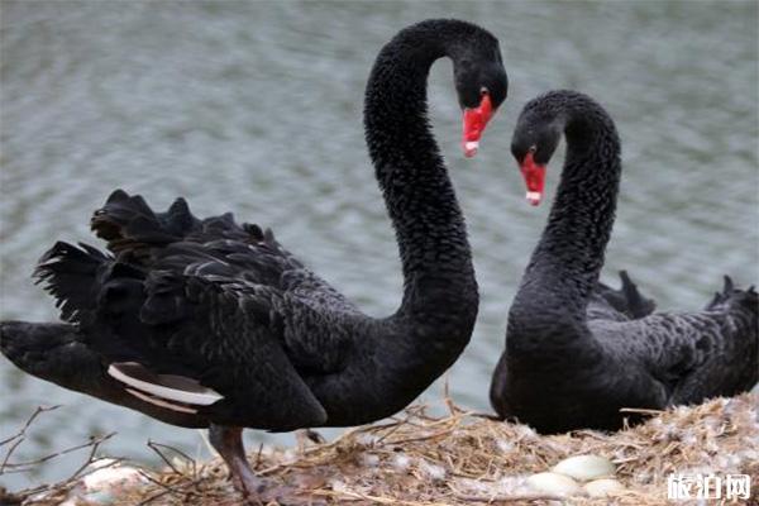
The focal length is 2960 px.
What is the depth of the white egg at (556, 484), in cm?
661.7
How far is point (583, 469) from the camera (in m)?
6.898
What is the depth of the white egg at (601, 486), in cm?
663.3
